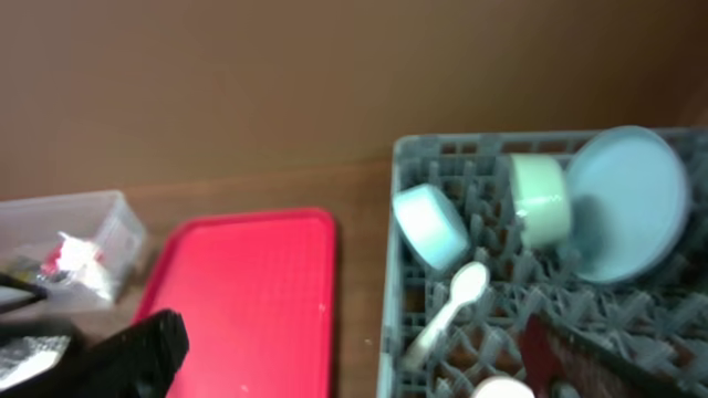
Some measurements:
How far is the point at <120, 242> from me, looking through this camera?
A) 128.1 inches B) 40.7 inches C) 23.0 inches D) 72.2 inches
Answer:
C)
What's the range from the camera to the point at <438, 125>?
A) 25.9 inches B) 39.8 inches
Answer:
A)
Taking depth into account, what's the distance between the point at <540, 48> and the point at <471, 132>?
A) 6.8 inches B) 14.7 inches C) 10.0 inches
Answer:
A)
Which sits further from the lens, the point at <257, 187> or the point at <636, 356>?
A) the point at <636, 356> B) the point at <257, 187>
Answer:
B)
